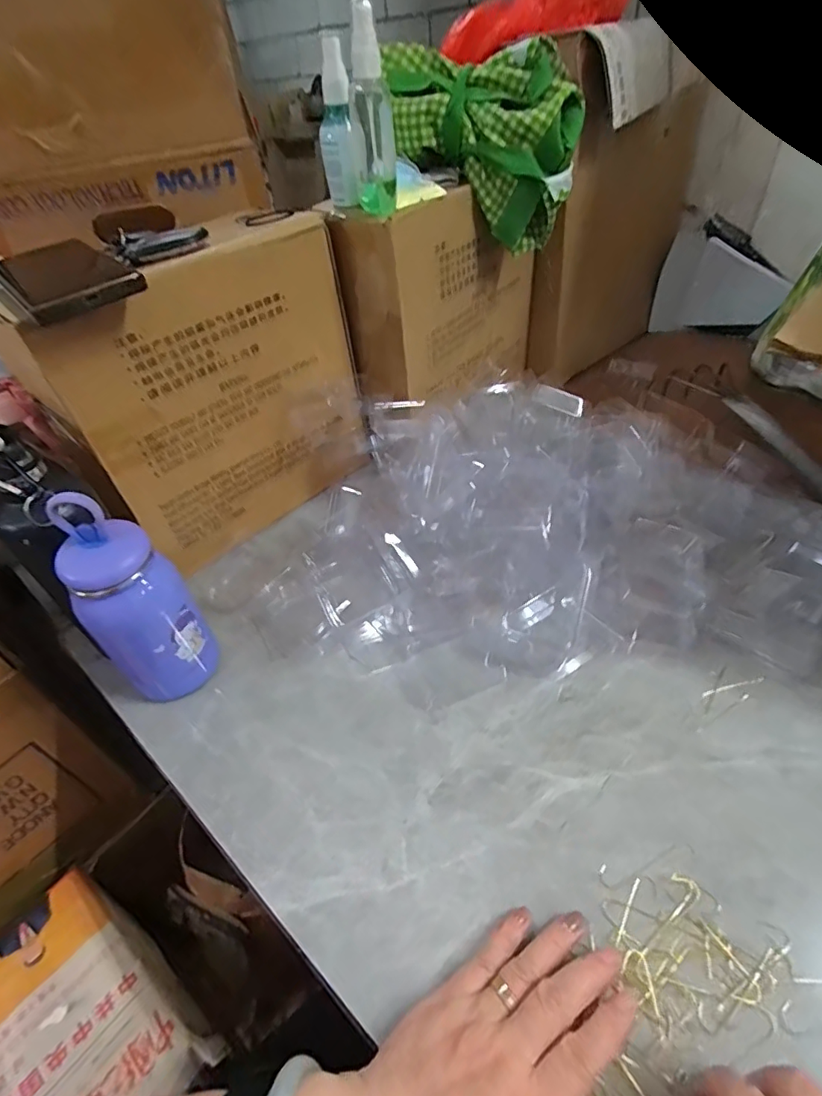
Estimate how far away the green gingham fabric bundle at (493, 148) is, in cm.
52.3
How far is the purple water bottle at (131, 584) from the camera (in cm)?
39.1
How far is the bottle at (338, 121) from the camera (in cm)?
45.4
